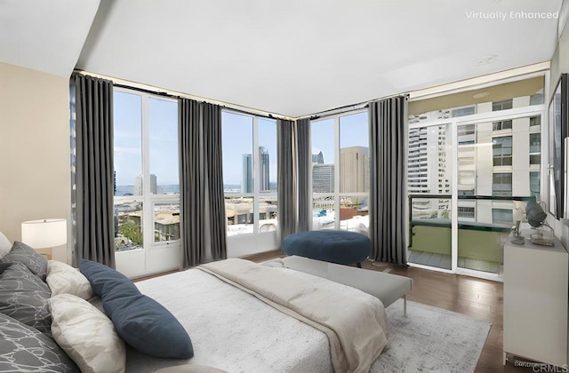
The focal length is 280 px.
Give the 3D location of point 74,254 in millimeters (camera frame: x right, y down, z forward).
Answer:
(-2341, 757, 3146)

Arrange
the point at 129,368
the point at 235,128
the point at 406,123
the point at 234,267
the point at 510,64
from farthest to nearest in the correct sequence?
the point at 235,128 > the point at 406,123 > the point at 510,64 > the point at 234,267 > the point at 129,368

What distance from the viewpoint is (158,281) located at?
2.19m

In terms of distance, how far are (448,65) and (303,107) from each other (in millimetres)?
2268

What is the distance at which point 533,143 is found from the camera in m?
3.31

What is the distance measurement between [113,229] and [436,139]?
14.6 ft

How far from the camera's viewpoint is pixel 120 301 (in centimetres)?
135

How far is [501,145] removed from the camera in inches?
140

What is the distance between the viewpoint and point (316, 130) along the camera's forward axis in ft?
17.9

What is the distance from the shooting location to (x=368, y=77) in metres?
3.40

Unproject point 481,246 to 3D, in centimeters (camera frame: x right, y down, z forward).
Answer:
(262, 80, 376)

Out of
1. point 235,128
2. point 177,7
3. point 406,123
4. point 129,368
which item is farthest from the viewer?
point 235,128

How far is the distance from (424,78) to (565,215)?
2312mm

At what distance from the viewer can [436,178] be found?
405cm

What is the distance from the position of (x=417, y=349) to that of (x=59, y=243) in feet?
10.0

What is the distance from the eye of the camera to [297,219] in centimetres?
562

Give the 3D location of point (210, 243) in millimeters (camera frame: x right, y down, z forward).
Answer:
(-1108, 856, 4219)

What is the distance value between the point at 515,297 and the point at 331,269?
1.34m

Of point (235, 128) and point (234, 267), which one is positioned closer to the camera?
point (234, 267)

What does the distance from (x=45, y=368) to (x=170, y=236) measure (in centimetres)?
338

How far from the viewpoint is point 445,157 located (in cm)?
397

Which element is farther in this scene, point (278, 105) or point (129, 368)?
point (278, 105)

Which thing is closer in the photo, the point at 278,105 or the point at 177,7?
the point at 177,7
